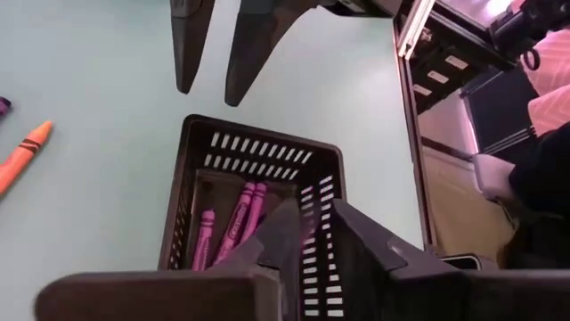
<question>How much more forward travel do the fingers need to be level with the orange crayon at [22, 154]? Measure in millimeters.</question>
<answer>Around 64 millimeters.</answer>
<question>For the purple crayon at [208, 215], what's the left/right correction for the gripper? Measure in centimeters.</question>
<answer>6.6 centimeters left.</answer>
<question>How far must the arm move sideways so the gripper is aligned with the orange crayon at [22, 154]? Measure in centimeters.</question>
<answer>16.8 centimeters left.</answer>
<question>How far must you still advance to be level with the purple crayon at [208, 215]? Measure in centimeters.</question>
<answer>Around 8.1 centimeters.</answer>
